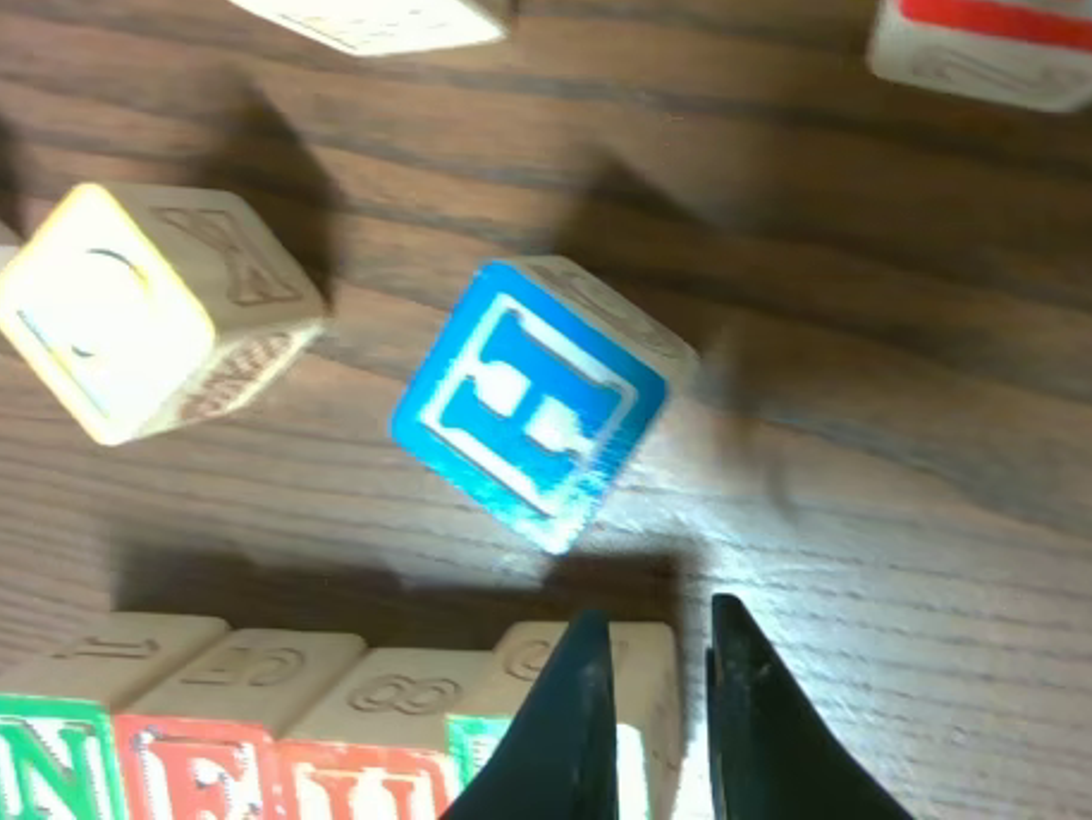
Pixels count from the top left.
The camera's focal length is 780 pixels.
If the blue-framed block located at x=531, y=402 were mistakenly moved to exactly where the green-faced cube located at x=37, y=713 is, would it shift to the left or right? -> left
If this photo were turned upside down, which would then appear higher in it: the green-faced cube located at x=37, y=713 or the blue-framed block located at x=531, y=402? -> the green-faced cube
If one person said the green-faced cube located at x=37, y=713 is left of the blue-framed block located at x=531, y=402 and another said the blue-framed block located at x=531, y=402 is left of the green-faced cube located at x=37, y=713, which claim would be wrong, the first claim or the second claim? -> the second claim
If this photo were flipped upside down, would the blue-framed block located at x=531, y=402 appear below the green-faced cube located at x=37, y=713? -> yes
